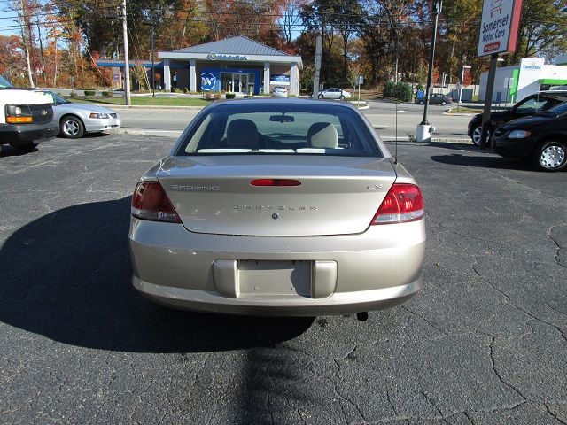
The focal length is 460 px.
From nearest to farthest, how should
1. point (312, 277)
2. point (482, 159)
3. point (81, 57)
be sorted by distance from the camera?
1. point (312, 277)
2. point (482, 159)
3. point (81, 57)

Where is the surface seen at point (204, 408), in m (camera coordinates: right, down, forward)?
(-0.41, 1.02, 2.41)

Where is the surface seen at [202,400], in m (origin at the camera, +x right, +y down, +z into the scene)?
(-0.43, 1.01, 2.47)

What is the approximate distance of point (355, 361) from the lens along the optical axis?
2844 millimetres

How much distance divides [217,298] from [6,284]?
226 centimetres

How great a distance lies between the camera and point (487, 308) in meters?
3.52

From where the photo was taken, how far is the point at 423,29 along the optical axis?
75875 mm

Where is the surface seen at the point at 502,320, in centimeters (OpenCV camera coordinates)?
(159, 78, 335)

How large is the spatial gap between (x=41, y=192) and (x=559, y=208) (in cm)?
742

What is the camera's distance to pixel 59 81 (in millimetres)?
62875

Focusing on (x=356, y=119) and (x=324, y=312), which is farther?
(x=356, y=119)

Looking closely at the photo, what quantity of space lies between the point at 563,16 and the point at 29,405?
253 feet

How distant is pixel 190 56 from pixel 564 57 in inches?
1612

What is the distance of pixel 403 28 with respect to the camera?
7612cm

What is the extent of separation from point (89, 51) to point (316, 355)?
7496cm

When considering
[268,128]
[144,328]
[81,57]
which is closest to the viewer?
[144,328]

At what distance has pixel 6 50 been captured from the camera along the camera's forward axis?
6512 centimetres

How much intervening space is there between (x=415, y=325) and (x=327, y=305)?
102 cm

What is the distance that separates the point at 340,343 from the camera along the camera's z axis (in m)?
3.04

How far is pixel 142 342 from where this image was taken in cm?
302

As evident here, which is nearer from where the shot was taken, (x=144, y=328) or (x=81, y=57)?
(x=144, y=328)

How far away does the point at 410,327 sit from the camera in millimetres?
3246

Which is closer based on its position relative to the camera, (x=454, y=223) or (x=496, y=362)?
(x=496, y=362)
